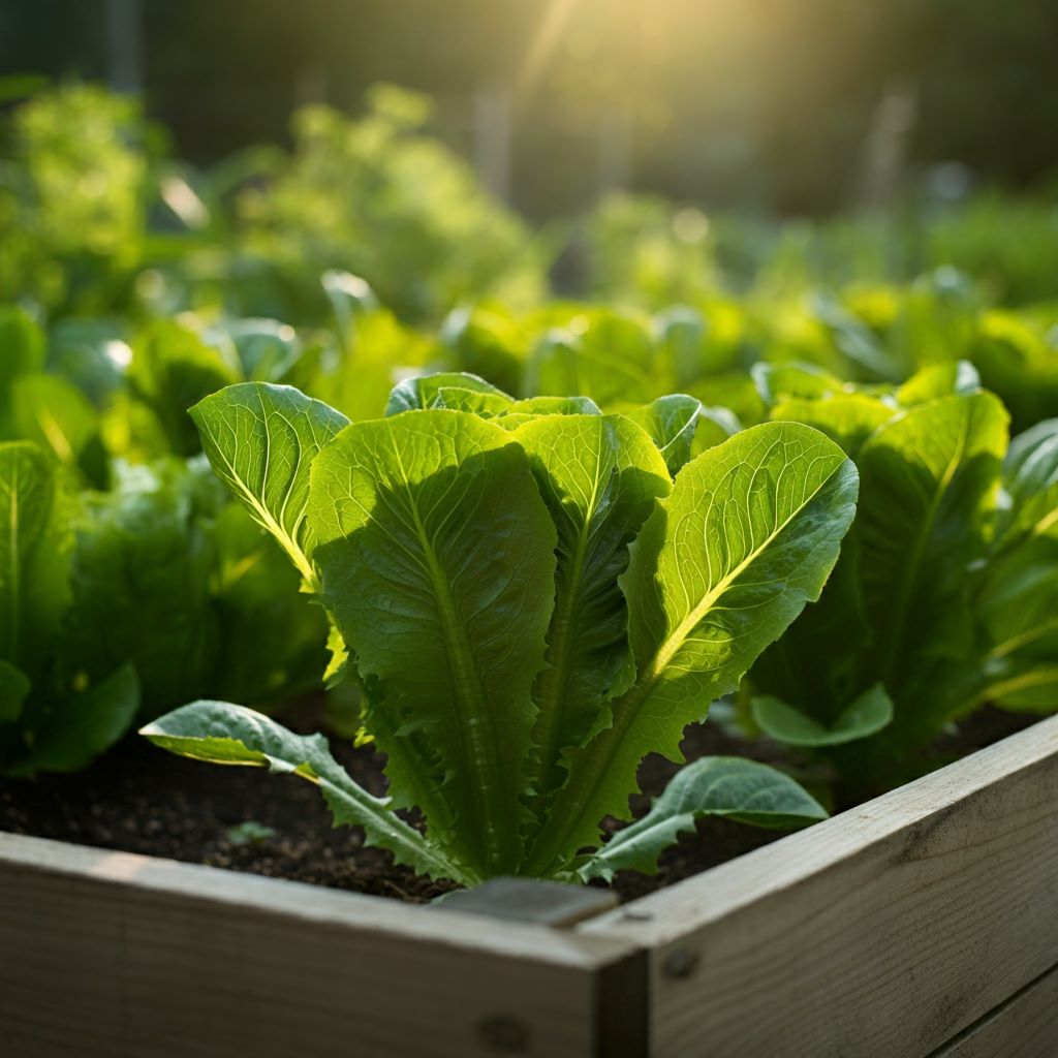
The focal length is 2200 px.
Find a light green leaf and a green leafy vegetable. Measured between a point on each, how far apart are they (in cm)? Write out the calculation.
Light green leaf: at (442, 610), depth ≈ 90.1 cm
Green leafy vegetable: at (536, 614), depth ≈ 90.0 cm
Gap across the image ≈ 3.9 cm
Depth gap = 90.1 - 90.0 = 0.1 cm
Distance = sqrt(gap across the image^2 + depth gap^2) = sqrt(3.9^2 + 0.1^2) = 3.9 cm
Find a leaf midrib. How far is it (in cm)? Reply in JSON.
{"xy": [469, 695], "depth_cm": 92.0}
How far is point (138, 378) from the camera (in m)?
1.317
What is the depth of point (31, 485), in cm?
106.2
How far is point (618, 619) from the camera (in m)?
0.929
